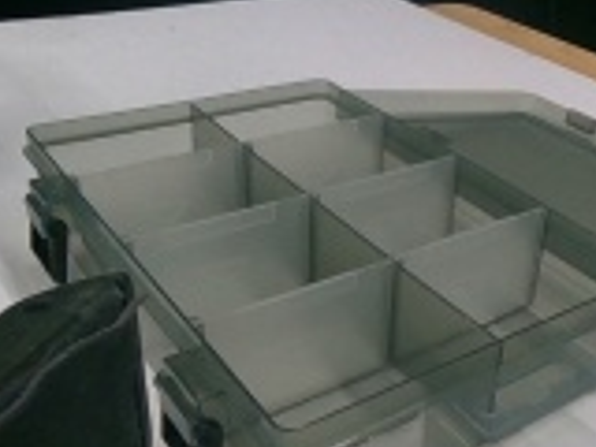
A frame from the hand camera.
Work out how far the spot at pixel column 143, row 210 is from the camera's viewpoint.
Maybe 303 mm.
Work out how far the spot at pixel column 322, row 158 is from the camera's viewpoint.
Maybe 332 mm.
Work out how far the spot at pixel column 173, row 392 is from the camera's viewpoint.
Maybe 212 mm.
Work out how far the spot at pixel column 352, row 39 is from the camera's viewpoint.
Maybe 577 mm.
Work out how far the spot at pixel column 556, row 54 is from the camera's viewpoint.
Maybe 621 mm.
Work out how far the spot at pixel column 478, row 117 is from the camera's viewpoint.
Maybe 420 mm.
